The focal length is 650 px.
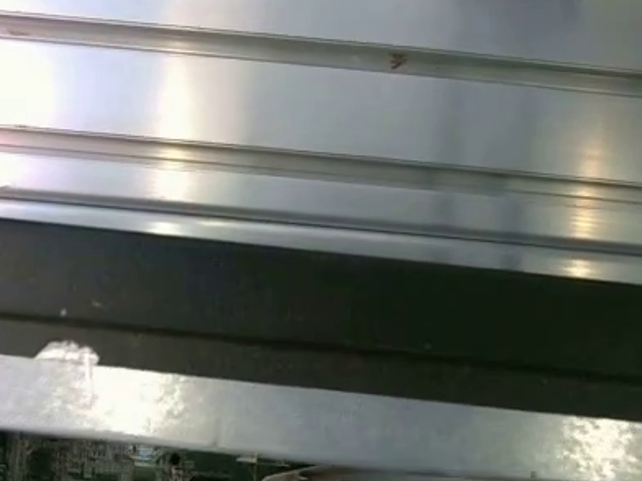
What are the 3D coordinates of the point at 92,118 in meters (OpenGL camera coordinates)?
(-0.080, 0.043, -0.233)

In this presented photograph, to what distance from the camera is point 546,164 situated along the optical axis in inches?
9.23

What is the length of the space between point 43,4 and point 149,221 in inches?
3.29

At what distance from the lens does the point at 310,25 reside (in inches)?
9.24

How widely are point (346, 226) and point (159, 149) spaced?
0.072m

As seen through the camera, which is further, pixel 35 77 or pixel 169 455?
pixel 35 77

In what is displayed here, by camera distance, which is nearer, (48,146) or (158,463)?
(158,463)

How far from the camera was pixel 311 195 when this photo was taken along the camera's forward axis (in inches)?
9.21

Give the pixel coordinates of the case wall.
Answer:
[308, 418]

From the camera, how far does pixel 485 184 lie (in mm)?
235

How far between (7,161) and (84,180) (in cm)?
2.7

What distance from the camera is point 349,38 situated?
9.25 inches

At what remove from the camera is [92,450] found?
0.207 metres

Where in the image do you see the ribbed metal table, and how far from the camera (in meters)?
(308, 87), 0.236 meters

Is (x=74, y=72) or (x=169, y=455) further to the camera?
(x=74, y=72)

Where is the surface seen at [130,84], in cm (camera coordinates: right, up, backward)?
(-6.7, 5.5, -23.4)

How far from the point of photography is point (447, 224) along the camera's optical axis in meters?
0.233

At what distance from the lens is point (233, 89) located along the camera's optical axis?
23.5cm

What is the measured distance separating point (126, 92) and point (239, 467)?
135 millimetres
